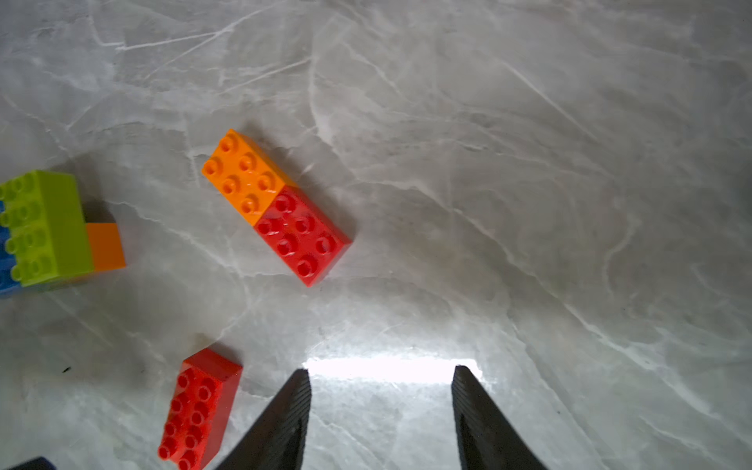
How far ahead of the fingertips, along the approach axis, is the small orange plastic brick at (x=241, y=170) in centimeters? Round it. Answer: Roughly 9 centimetres ahead of the tips.
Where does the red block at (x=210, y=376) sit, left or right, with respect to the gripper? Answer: Should be left.
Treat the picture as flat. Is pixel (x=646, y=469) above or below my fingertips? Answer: In the picture, pixel (x=646, y=469) is below the fingertips.
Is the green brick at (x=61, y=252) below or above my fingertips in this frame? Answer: The green brick at (x=61, y=252) appears above the fingertips in the frame.
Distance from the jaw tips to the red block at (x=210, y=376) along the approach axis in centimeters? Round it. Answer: Roughly 5 centimetres.
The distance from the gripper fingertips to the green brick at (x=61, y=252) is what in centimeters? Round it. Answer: Around 21 centimetres, I'd say.
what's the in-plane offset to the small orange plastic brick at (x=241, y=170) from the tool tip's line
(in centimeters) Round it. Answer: Roughly 8 centimetres left and 5 centimetres up.
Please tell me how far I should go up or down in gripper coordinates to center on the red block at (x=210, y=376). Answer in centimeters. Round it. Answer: Move 6 centimetres down.
